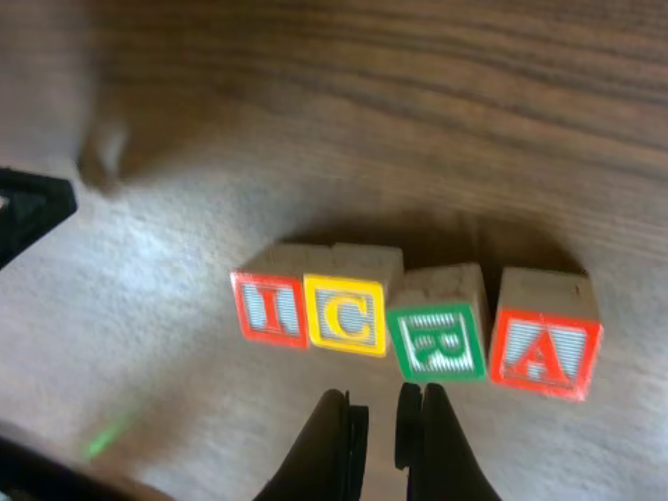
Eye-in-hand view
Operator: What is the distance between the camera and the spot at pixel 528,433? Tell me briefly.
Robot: About 190 millimeters from the camera.
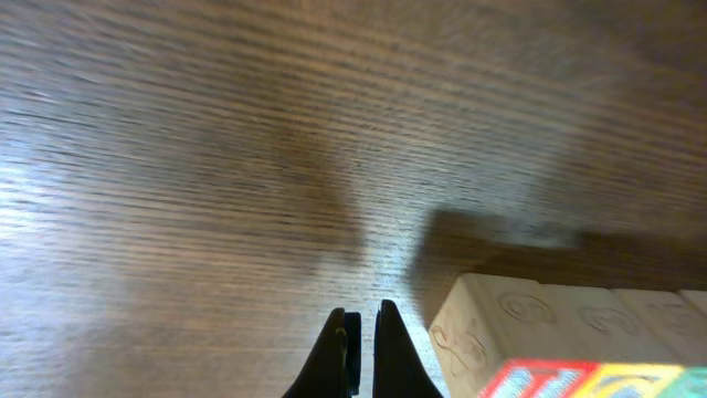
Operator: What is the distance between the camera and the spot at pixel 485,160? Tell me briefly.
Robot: About 92 millimeters from the camera.
